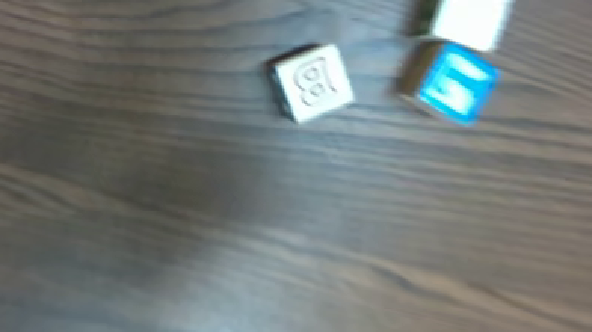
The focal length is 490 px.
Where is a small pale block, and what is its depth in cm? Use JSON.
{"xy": [310, 77], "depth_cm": 23.0}
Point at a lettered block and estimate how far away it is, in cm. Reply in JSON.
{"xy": [450, 80], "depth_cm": 23.6}
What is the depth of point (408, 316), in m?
0.298
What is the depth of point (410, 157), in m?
0.275
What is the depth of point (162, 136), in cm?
25.9
